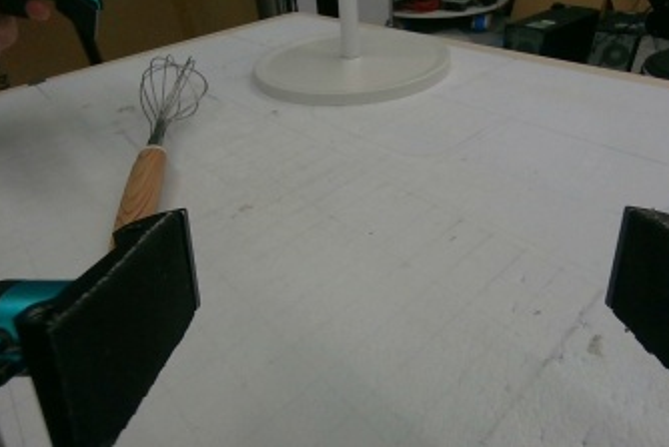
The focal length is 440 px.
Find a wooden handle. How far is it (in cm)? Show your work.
Pixel: (141, 199)
Edge pixels: (127, 185), (158, 194)
Span in the image = √((158 − 127)² + (194 − 185)²) = 32 px
Real span ≈ 2.0 cm
Depth = focal length × real span ÷ span in the image = 440 × 2.0 ÷ 32 = 27.5 cm
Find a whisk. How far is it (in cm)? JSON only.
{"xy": [173, 85], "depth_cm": 46.5}
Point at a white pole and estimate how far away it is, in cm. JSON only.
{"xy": [353, 41], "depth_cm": 45.5}
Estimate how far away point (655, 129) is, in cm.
31.1
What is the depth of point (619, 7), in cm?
224.6
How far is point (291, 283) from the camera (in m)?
0.216
